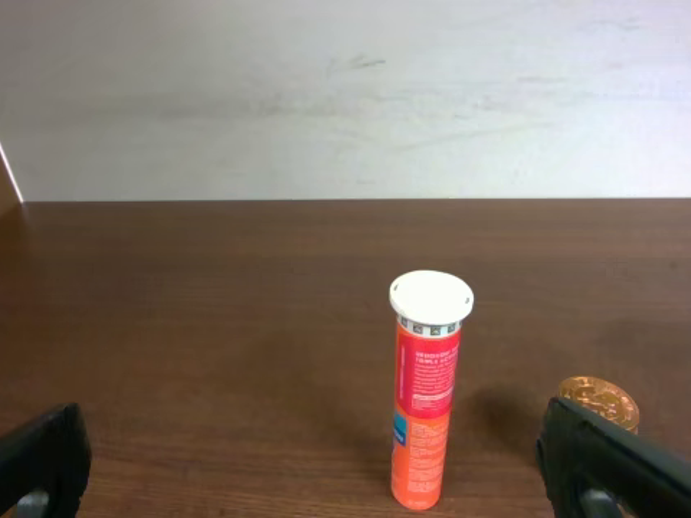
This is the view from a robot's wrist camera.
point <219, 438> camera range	30.0 centimeters.
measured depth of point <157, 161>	62.8 centimeters.
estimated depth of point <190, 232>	56.8 centimeters.
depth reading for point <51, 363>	36.8 centimeters.
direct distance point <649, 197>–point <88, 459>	67.4 centimeters.
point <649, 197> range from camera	59.8 centimeters.
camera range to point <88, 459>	9.3 centimeters.
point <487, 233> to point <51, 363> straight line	44.8 centimeters.
